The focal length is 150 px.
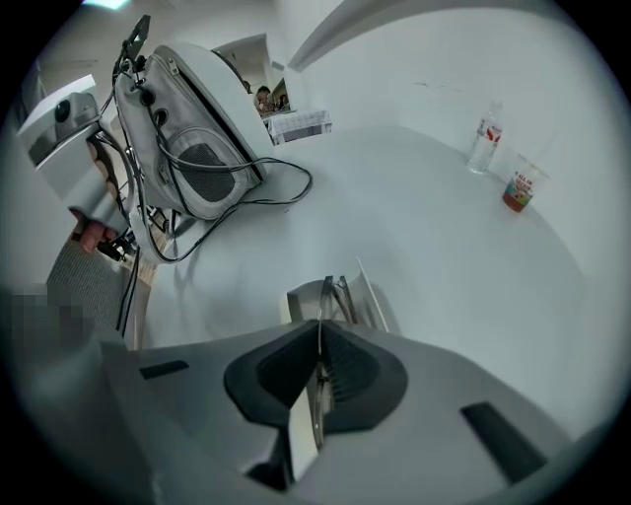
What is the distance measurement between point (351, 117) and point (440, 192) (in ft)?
4.09

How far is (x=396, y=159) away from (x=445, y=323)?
1.340ft

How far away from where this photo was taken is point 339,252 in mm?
201

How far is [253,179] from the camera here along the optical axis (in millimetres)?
300

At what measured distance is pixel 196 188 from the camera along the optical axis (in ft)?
0.71

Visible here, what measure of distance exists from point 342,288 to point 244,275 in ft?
0.46

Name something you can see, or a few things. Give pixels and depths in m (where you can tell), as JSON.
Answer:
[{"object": "glasses", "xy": [336, 292]}, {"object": "case", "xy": [298, 298], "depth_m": 0.159}]

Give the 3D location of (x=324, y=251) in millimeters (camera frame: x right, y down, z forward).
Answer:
(5, 3, 205)

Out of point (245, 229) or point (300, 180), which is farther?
point (300, 180)

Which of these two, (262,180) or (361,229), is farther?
(262,180)

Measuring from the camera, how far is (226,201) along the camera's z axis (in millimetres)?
268

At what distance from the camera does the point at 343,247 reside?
206mm

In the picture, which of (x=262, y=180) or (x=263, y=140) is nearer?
(x=263, y=140)

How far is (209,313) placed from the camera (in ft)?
0.55

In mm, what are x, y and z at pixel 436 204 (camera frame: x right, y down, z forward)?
(221, -85, 236)

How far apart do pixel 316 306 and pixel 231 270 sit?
5.64 inches

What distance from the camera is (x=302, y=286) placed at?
159mm

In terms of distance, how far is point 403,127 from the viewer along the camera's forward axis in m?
0.58
